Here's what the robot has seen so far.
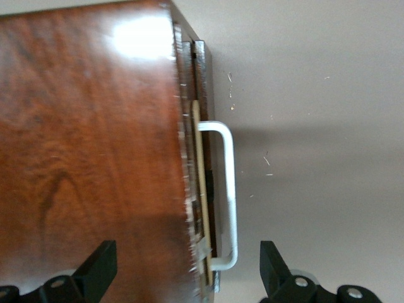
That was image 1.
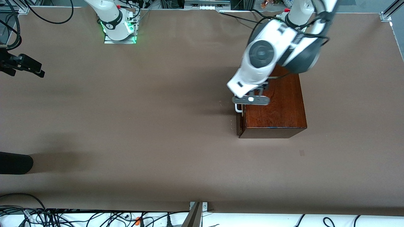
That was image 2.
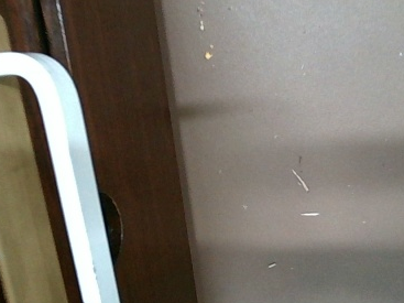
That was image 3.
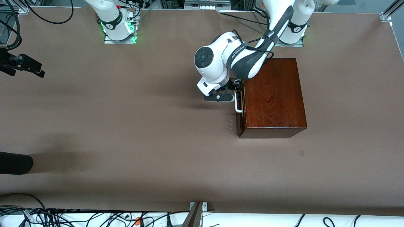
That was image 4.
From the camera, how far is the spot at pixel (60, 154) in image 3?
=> 5.7 in
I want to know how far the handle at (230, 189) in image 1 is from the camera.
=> 9.7 in
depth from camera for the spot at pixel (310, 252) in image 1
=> 17.0 in
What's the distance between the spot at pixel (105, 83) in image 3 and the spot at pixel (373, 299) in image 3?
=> 8.6 in
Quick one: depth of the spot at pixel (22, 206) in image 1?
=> 8.1 in
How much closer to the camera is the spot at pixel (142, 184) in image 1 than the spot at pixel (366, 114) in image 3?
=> 2.5 in
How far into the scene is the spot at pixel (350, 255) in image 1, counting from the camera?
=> 16.7 in
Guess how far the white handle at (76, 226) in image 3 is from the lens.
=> 5.9 in
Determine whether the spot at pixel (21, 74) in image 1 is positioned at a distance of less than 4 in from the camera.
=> Nope
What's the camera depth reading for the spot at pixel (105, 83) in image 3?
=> 8.4 in
